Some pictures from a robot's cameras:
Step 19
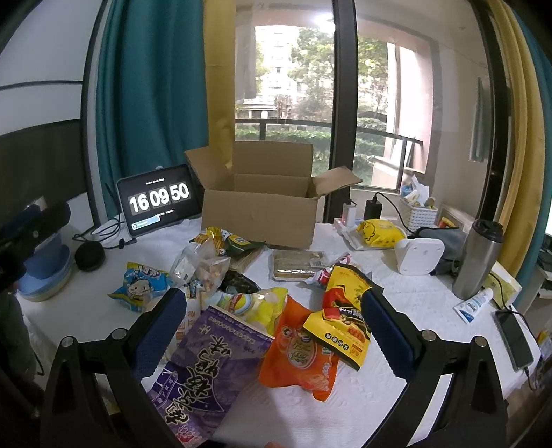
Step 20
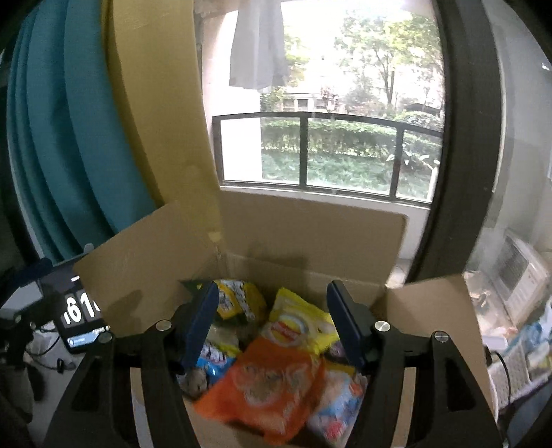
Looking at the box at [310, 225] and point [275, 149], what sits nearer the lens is the box at [310, 225].
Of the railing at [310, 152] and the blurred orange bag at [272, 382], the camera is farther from the railing.
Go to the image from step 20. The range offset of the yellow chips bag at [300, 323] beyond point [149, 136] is 0.04 m.
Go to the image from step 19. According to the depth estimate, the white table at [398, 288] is 0.38 m from the camera.
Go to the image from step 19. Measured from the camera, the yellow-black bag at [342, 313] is 0.27 m away.
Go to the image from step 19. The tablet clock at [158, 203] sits 0.57 m from the camera.
